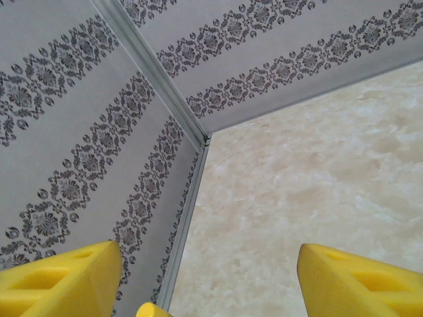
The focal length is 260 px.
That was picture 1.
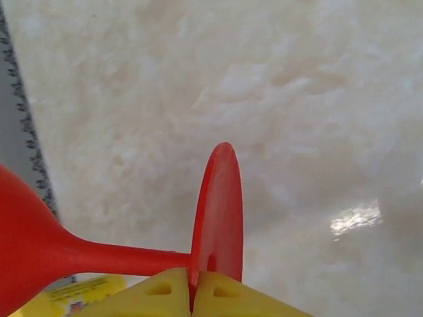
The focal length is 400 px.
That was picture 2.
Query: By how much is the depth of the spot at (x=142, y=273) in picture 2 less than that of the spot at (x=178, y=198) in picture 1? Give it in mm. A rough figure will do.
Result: 496
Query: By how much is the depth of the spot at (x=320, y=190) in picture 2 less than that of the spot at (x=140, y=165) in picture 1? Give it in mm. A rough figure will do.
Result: 270
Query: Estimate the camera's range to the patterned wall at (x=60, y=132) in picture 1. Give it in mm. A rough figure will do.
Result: 396
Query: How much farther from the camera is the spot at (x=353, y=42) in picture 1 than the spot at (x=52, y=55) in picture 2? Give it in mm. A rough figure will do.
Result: 94
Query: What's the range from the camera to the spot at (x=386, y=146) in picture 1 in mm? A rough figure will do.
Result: 402
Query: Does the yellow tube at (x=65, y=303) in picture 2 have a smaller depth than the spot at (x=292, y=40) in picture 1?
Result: Yes.
